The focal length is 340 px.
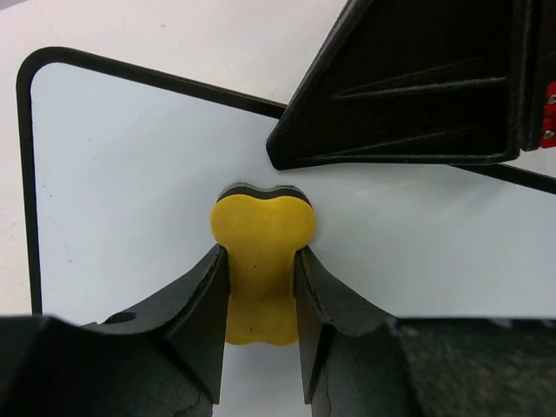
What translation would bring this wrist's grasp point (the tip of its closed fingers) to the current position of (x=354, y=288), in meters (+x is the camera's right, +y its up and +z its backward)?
(0.043, -0.021, -0.019)

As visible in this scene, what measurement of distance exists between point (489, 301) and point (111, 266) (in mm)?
189

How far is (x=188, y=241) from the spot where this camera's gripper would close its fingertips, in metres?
0.042

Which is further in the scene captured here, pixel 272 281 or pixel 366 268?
pixel 366 268

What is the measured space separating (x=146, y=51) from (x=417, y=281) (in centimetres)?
31.1

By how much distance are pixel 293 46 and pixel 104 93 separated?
23.9cm

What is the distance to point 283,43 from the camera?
336 mm

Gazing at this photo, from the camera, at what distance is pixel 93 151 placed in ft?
0.511

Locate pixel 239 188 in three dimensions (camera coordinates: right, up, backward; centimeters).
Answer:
(-1.5, 1.0, -14.0)

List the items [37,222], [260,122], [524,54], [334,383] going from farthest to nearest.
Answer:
[37,222] > [260,122] > [524,54] > [334,383]

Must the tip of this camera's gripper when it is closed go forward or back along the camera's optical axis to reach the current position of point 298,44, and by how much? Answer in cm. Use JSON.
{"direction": "forward", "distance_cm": 18.8}

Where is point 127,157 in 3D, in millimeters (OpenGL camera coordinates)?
(-68, 25, -156)

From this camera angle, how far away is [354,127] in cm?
11.9

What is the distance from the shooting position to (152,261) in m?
0.172

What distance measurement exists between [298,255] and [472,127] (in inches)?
2.84

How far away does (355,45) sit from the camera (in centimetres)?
10.2

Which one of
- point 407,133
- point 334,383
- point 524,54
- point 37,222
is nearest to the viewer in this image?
point 334,383

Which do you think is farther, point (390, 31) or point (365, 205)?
point (365, 205)

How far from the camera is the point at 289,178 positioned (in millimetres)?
153

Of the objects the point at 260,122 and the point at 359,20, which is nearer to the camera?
the point at 359,20

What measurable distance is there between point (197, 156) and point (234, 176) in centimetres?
1.8

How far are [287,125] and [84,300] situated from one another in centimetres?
14.6

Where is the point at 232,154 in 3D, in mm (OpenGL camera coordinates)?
(-19, 26, -151)

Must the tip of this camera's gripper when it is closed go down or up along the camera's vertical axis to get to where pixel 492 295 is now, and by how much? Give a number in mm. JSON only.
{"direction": "down", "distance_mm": 23}

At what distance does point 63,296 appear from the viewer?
0.184 meters

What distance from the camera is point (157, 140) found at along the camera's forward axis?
15.2 centimetres

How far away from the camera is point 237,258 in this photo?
138 mm
